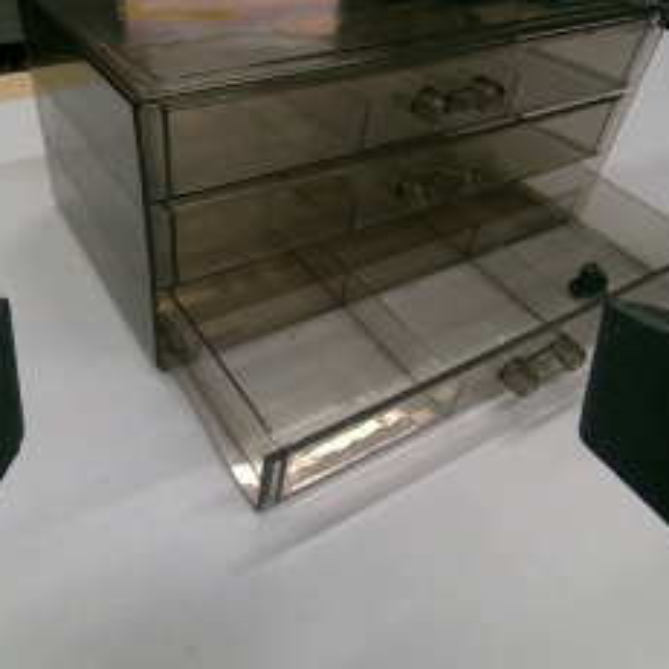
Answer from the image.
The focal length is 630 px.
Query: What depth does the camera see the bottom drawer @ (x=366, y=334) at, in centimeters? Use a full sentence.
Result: The camera is separated from the bottom drawer @ (x=366, y=334) by 25.4 centimeters.
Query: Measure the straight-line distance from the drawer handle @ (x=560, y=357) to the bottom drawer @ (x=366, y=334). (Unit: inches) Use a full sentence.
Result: distance from the drawer handle @ (x=560, y=357) to the bottom drawer @ (x=366, y=334) is roughly 2.8 inches
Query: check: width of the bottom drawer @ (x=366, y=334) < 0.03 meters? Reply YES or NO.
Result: NO.
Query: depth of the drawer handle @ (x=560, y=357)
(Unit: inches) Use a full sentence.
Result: Relative to the camera, the drawer handle @ (x=560, y=357) sits at a depth of 9.0 inches.
